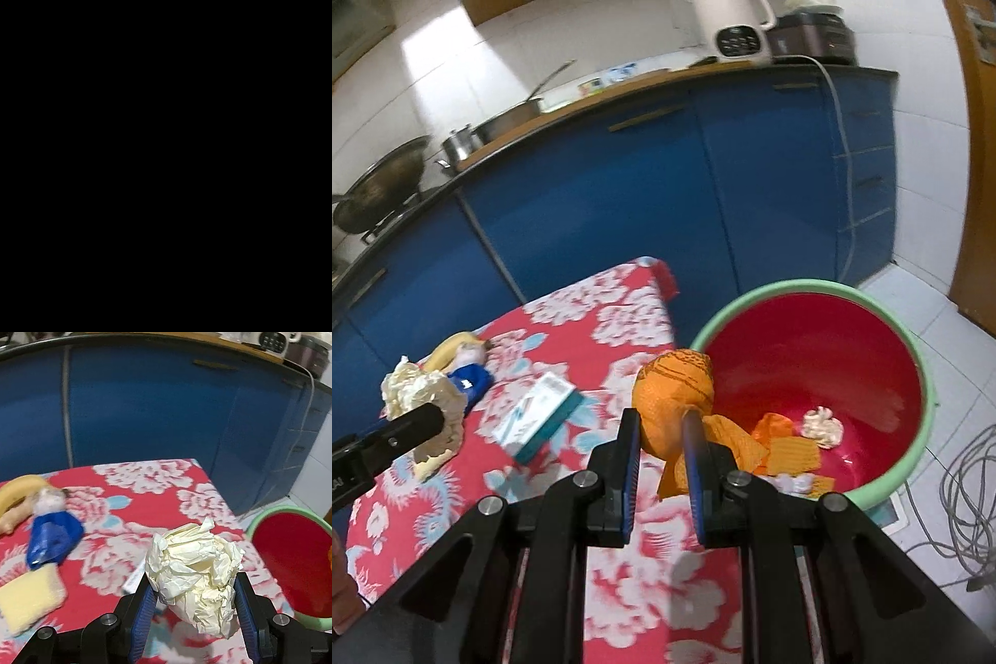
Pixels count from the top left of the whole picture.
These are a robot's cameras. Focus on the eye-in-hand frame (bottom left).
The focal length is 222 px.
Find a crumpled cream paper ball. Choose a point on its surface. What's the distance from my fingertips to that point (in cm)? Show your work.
Where the fingertips would meet: pixel (197, 578), depth ≈ 13.1 cm
Crumpled cream paper ball: pixel (193, 568), depth ≈ 10.4 cm
Forward = object depth - fingertip depth = 10.4 - 13.1 = -2.7 cm
Right of the fingertips ≈ -0.2 cm
Down from the fingertips ≈ -1.2 cm
Distance = √(forward² + right² + down²) = √((-2.7)² + (-0.2)² + (-1.2)²) = 3.0 cm
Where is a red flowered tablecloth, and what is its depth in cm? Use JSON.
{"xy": [130, 497], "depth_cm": 33.7}
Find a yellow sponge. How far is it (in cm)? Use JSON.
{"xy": [28, 599], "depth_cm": 16.8}
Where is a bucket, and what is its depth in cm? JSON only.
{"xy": [295, 565], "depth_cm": 49.3}
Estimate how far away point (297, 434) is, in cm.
93.6
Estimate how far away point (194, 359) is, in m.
0.437
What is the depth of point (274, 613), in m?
0.083
